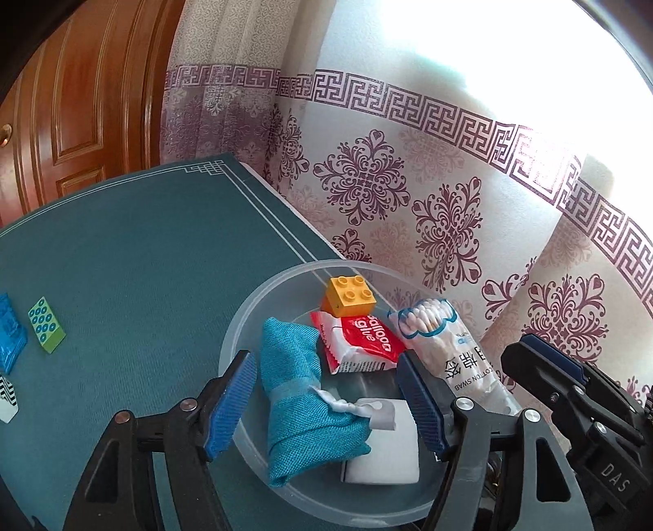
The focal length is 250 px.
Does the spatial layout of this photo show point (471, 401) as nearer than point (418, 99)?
Yes

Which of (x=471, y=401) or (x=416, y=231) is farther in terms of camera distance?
(x=416, y=231)

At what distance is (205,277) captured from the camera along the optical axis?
23.1 cm

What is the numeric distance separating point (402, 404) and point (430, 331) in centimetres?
5.8

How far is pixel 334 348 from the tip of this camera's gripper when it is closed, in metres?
0.039

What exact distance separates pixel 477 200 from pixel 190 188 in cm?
40.1

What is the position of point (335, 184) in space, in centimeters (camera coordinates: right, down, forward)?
(1.0, -14.5, 33.2)

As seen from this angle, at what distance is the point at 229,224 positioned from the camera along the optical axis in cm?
29.9

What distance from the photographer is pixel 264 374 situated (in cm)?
15.4

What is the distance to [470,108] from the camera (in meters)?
0.192

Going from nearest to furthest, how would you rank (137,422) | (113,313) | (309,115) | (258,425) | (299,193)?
1. (137,422)
2. (258,425)
3. (113,313)
4. (309,115)
5. (299,193)

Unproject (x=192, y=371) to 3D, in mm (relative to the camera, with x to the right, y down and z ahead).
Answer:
(-103, 64, 163)

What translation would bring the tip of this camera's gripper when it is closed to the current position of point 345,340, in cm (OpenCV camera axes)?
(1.2, 0.3, 4.6)

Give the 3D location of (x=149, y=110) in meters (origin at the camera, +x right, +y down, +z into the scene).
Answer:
(-0.553, -0.547, 0.482)

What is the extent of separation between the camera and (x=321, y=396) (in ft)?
0.416

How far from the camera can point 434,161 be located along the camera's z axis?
25.6 cm

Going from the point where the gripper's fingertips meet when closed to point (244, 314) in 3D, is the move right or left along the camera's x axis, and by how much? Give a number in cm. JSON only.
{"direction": "left", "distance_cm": 5.9}

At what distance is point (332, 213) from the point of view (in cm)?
36.5

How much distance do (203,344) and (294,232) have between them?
18.9cm

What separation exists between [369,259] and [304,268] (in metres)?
0.199

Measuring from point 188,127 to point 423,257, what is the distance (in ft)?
1.600

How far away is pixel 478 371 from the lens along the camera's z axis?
14.2cm

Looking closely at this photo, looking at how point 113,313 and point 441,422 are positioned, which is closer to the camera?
point 441,422

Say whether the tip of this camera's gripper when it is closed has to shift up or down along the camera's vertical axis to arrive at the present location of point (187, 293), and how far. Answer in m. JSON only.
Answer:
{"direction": "up", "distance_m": 0.029}

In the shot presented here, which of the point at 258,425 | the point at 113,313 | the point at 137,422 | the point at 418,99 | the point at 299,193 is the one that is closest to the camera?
the point at 137,422

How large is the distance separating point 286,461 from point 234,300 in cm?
15.9

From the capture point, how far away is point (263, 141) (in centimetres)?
46.5
